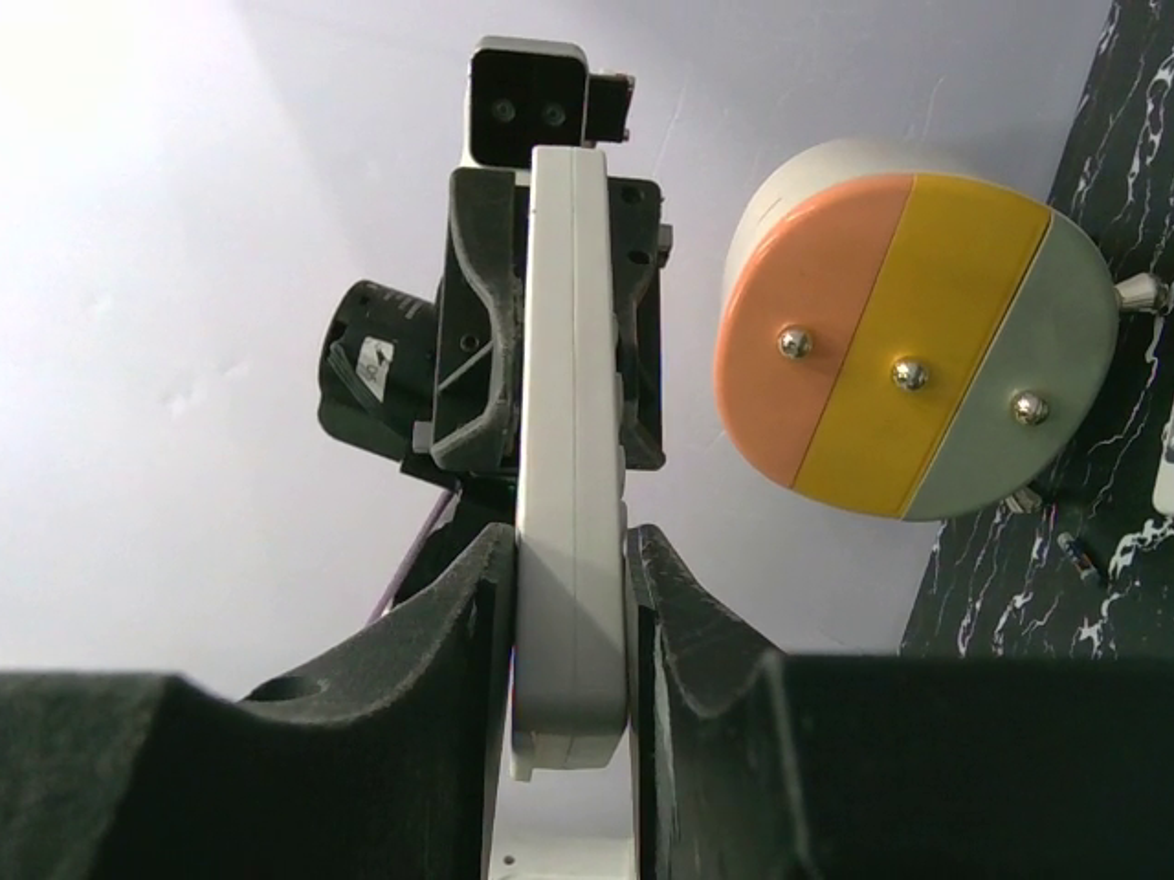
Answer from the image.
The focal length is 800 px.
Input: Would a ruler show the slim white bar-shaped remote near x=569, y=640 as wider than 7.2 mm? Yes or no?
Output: yes
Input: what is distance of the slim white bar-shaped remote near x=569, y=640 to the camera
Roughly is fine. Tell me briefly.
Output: It's about 127 mm away.
